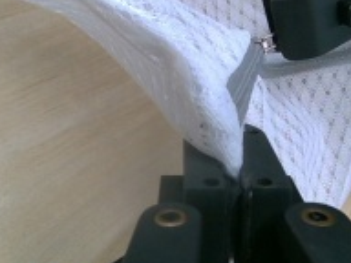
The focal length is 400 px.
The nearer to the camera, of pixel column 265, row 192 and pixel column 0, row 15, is pixel column 265, row 192.
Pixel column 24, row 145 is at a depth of 13 cm.
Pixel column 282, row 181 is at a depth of 8 cm.
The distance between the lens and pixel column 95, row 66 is 15 cm.
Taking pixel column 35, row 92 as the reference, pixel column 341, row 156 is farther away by 4 cm.
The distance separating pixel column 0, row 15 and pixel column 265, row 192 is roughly 11 cm.
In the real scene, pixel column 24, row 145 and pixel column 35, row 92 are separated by 2 cm, point to point.
